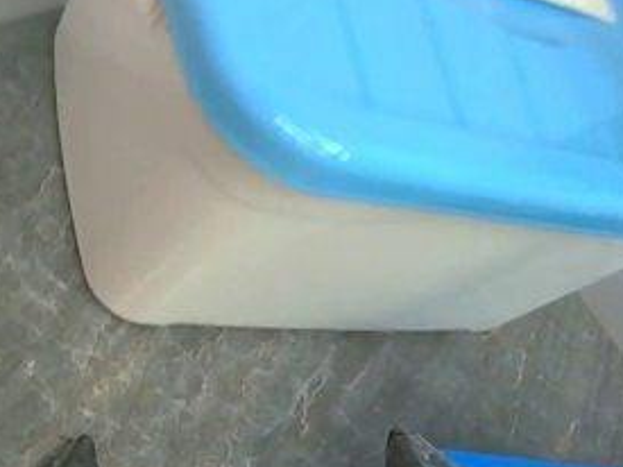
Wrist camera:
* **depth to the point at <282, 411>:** 45 cm
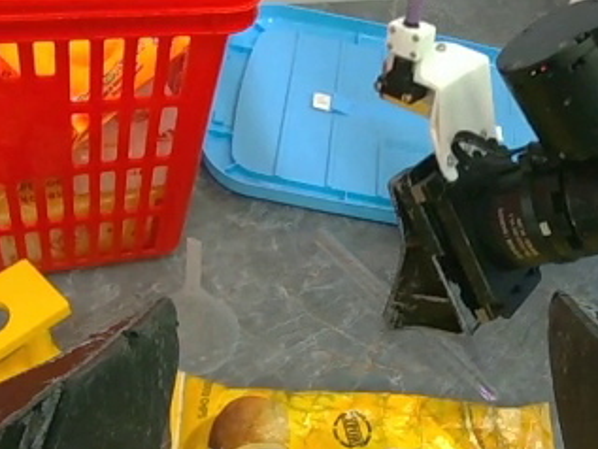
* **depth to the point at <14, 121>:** 38 cm
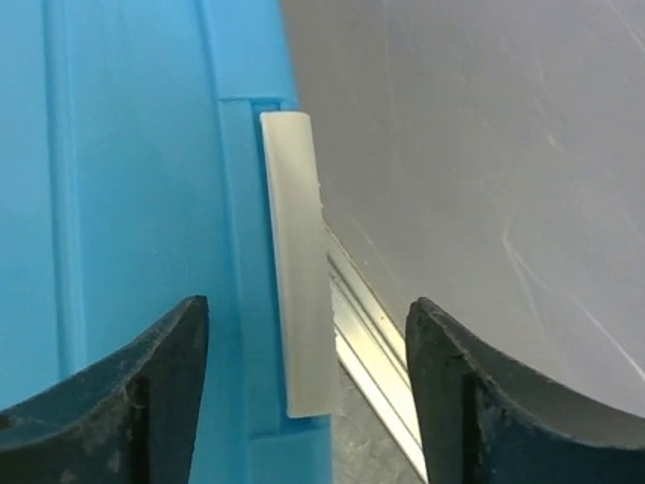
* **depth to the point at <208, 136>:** 16 cm
